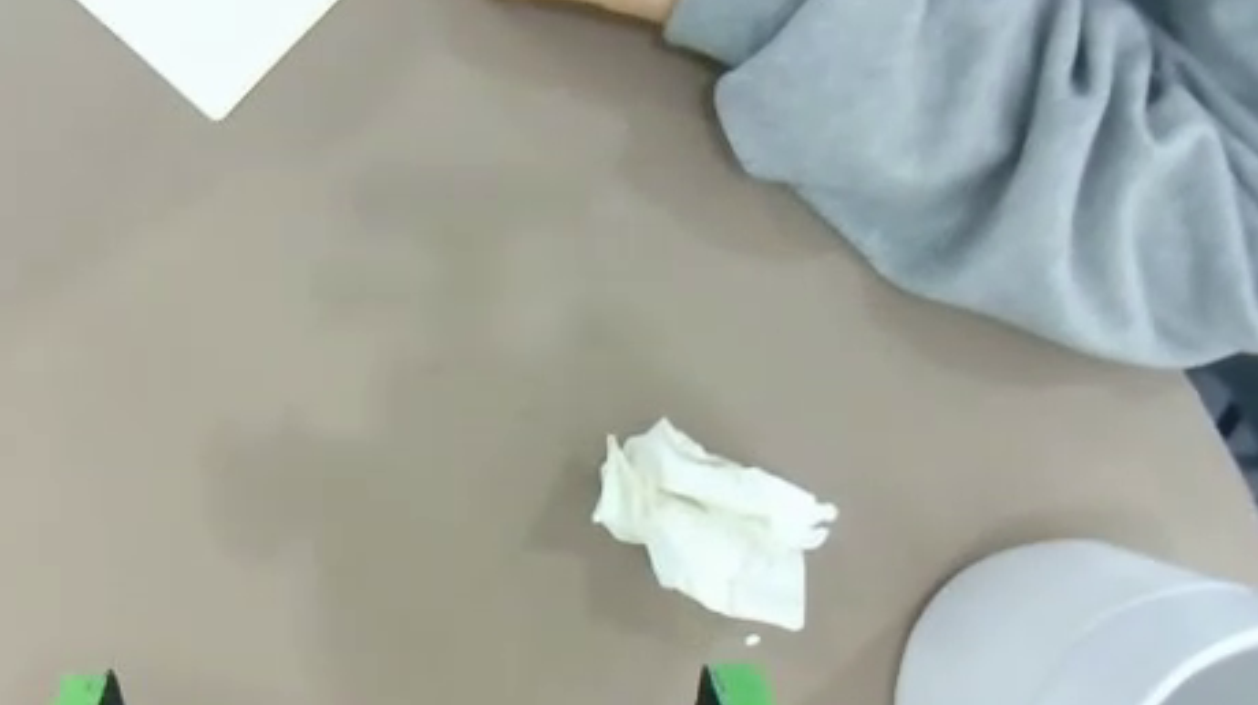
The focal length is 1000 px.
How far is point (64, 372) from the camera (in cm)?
33.3
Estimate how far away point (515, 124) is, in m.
0.329
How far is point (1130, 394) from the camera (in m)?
0.348
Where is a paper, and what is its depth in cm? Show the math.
Position in the image: (726, 528)
Opposite edges: (602, 471), (804, 574)
Apparent span = sqrt((804 - 602)**2 + (574 - 471)**2) = 227 px
Real span ~ 7.8 cm
Distance = focal length * real span / apparent span = 1000 * 7.8 / 227 = 34.4 cm
